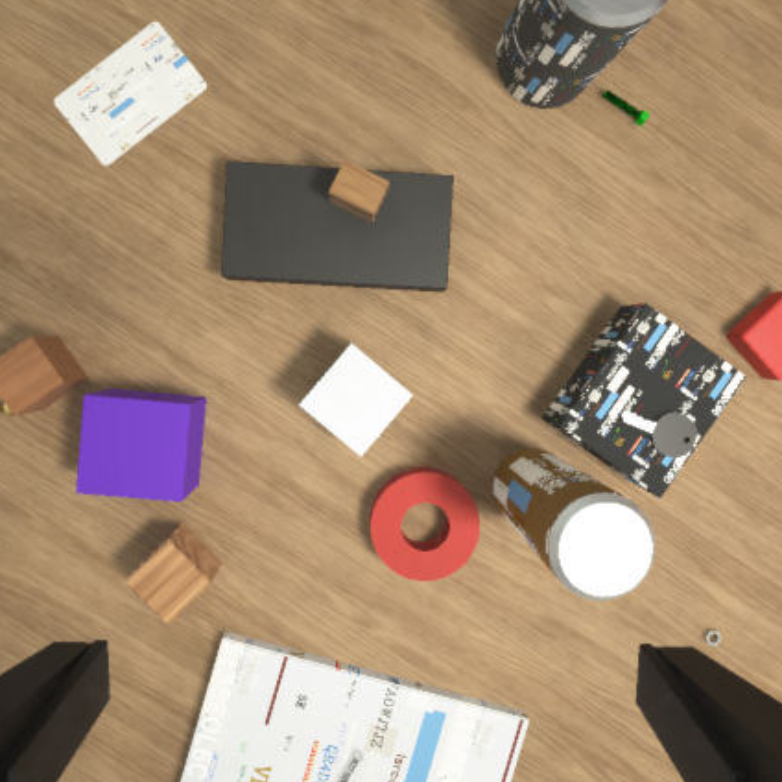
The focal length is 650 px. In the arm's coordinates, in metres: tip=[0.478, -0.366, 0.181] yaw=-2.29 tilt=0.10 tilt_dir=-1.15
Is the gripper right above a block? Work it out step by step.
Block: pixel (356, 399)
Spot straight below the gripper: (357, 431)
Gap right in the picture ≈ 0.000 m
Gap up in the picture ≈ 0.020 m
Picture right, in the arm's axes = (cos(yaw), sin(yaw)) = (cos(-2.29), sin(-2.29)) = (-0.659, -0.752)
Picture up, in the arm's axes = (-sin(yaw), cos(yaw)) = (0.752, -0.659)
Move = gap right · picture right + gap up · picture up = 0.000 · (-0.659, -0.752) + 0.020 · (0.752, -0.659) = (0.015, -0.013) m
Goal = tip + move = (0.478, -0.366) + (0.015, -0.013) = (0.493, -0.379) m
Distance to move = √(0.015² + (-0.013)²) = 0.01985 m
Lined up (within 0.02 m)? 0.01985 < 0.02, so yes
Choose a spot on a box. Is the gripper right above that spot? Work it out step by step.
Box: pixel (329, 236)
Spot straight below the gripper: (357, 431)
Gap right in the picture ≈ -0.018 m
Gap up in the picture ≈ 0.120 m
Picture right, in the arm's axes = (cos(yaw), sin(yaw)) = (cos(-2.29), sin(-2.29)) = (-0.659, -0.752)
Picture up, in the arm's axes = (-sin(yaw), cos(yaw)) = (0.752, -0.659)
Move = gap right · picture right + gap up · picture up = -0.018 · (-0.659, -0.752) + 0.120 · (0.752, -0.659) = (0.102, -0.066) m
Goal = tip + move = (0.478, -0.366) + (0.102, -0.066) = (0.580, -0.432) m
Distance to move = √(0.102² + (-0.066)²) = 0.121 m
Lined up (within 0.02 m)? 0.121 ≥ 0.02, so no
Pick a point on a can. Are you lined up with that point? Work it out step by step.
Can: pixel (576, 524)
Spot straight below the gripper: (357, 431)
Gap right in the picture ≈ 0.103 m
Gap up in the picture ≈ -0.032 m
Picture right, in the arm's axes = (cos(yaw), sin(yaw)) = (cos(-2.29), sin(-2.29)) = (-0.659, -0.752)
Picture up, in the arm's axes = (-sin(yaw), cos(yaw)) = (0.752, -0.659)
Move = gap right · picture right + gap up · picture up = 0.103 · (-0.659, -0.752) + (-0.032) · (0.752, -0.659) = (-0.092, -0.056) m
Goal = tip + move = (0.478, -0.366) + (-0.092, -0.056) = (0.386, -0.422) m
Distance to move = √((-0.092)² + (-0.056)²) = 0.108 m
Lined up (within 0.02 m)? 0.108 ≥ 0.02, so no
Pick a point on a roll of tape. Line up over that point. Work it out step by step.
Roll of tape: pixel (432, 552)
Spot straight below the gripper: (357, 431)
Gap right in the picture ≈ 0.050 m
Gap up in the picture ≈ -0.083 m
Picture right, in the arm's axes = (cos(yaw), sin(yaw)) = (cos(-2.29), sin(-2.29)) = (-0.659, -0.752)
Picture up, in the arm's axes = (-sin(yaw), cos(yaw)) = (0.752, -0.659)
Move = gap right · picture right + gap up · picture up = 0.050 · (-0.659, -0.752) + (-0.083) · (0.752, -0.659) = (-0.095, 0.017) m
Goal = tip + move = (0.478, -0.366) + (-0.095, 0.017) = (0.383, -0.349) m
Distance to move = √((-0.095)² + 0.017²) = 0.097 m
Lined up before moving (within 0.02 m)? 0.097 ≥ 0.02, so no
